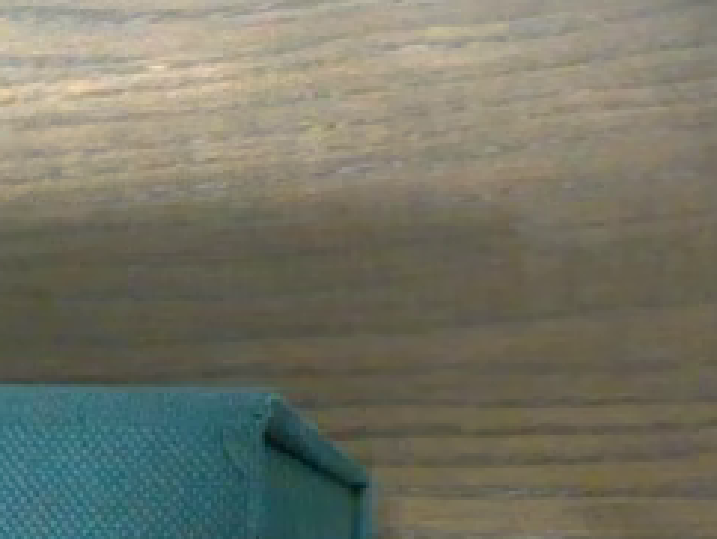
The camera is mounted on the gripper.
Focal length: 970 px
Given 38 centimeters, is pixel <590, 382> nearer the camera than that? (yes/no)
yes

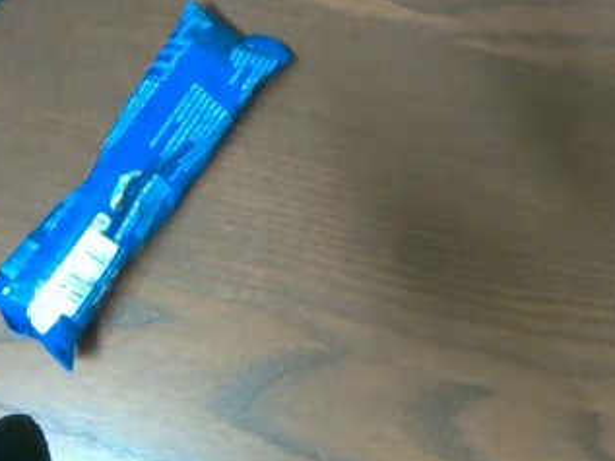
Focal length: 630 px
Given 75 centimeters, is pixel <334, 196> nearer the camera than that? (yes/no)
yes

